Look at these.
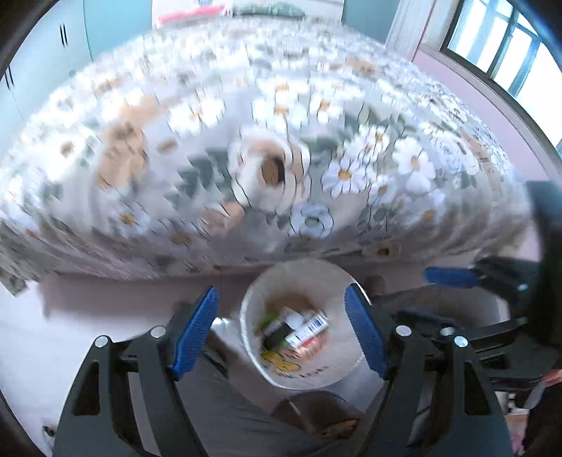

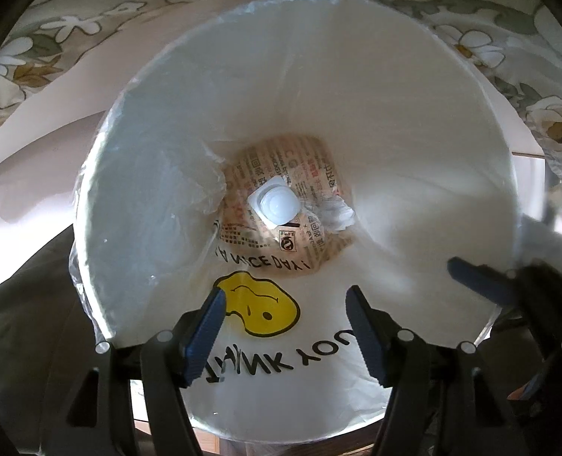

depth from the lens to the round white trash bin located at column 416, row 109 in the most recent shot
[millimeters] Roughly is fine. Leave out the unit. 116
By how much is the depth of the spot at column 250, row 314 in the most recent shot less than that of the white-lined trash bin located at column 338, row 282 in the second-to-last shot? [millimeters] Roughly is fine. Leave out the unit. 220
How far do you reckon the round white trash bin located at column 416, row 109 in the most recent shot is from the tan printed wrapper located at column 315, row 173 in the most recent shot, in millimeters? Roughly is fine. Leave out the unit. 228
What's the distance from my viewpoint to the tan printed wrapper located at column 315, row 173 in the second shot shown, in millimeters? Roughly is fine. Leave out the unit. 341
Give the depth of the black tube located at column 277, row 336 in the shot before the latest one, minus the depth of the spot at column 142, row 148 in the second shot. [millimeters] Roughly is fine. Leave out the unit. 456
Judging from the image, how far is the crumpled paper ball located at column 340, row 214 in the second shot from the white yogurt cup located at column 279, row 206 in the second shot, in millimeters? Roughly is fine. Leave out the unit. 101
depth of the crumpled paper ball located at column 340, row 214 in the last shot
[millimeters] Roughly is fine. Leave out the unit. 334
